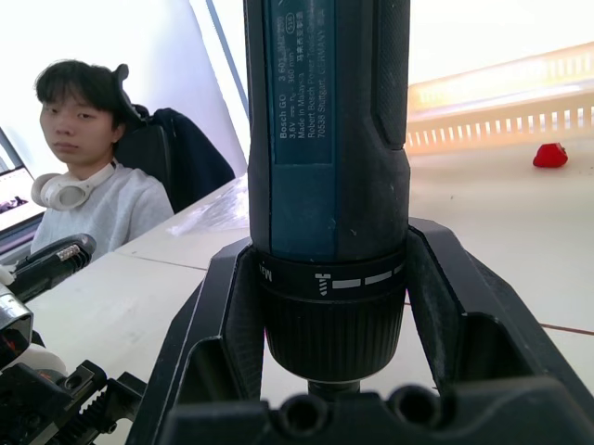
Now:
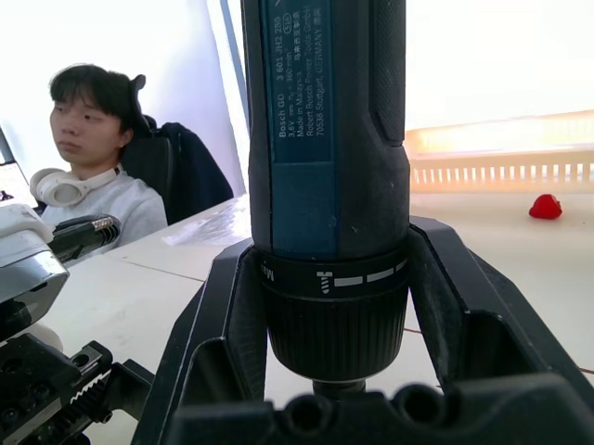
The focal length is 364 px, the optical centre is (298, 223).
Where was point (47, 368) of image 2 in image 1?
[38, 396]
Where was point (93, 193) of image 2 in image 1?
[96, 190]
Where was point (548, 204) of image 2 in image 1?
[551, 153]
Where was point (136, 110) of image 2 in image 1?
[124, 102]
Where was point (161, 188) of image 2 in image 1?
[161, 175]
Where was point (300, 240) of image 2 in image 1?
moved
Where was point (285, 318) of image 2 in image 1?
on the gripper
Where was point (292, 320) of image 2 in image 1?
on the gripper
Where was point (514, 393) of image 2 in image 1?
on the gripper
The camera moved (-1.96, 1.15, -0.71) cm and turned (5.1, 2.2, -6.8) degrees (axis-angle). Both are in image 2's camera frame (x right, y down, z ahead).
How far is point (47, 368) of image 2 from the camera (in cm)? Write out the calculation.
In image 1: (38, 396)
Lens distortion: small
With the camera's turn undone = (38, 396) rotated by (-5.1, -2.2, 6.8) degrees = (-19, 408)
Shift in x = -19 − 47 = -66 px
Pixels from centre = -19 − 298 = -317 px
Depth = (focal length × move right − pixels from centre × move ahead) / shift = (364 × (-1.96) − (-317) × (-0.71)) / (-66) = (-713.44 − 225.07) / (-66) = -938.51 / (-66) = 14.2 cm
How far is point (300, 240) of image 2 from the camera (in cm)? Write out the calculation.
In image 1: it moved, so can't triangulate
Depth by eye ≈ 7.7 cm
